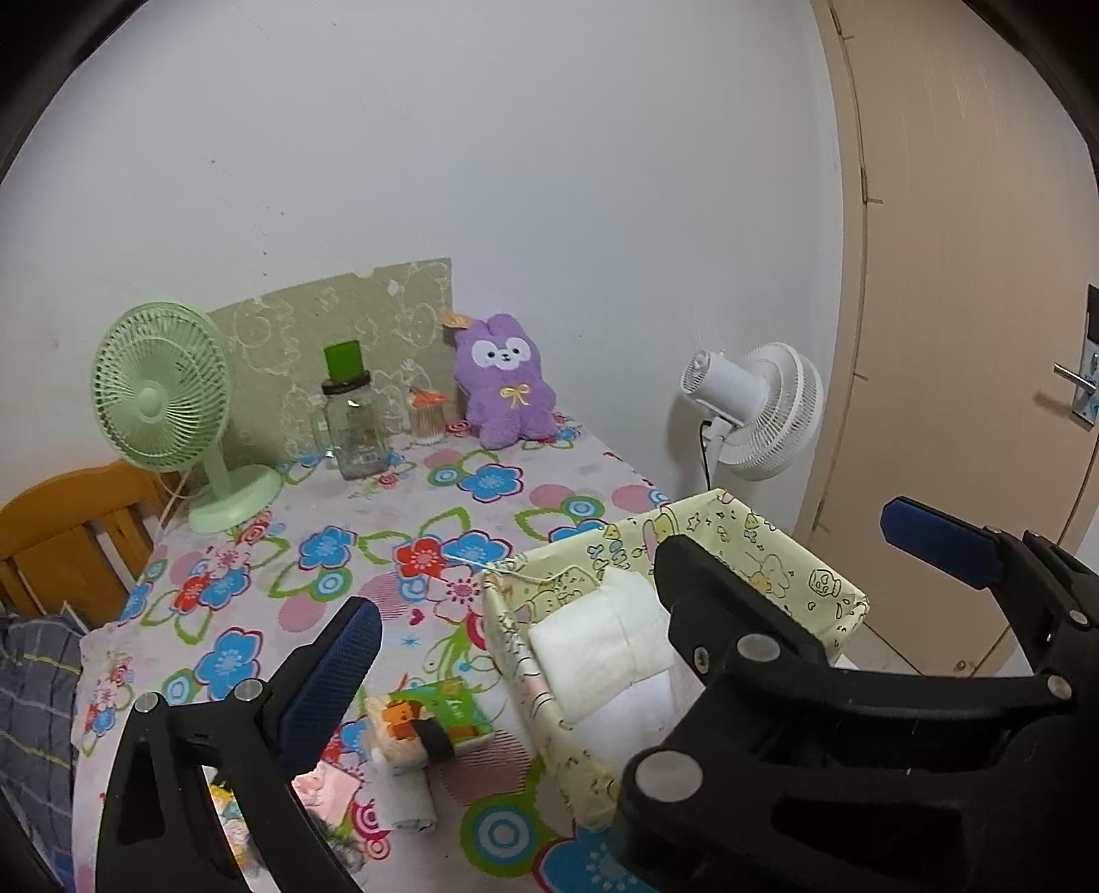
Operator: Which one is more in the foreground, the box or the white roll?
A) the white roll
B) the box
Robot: A)
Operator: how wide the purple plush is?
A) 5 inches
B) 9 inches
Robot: A)
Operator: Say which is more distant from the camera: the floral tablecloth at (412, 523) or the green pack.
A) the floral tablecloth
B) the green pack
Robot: A)
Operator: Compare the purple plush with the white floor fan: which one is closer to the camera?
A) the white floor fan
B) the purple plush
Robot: B)
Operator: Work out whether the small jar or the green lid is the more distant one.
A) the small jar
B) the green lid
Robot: A)
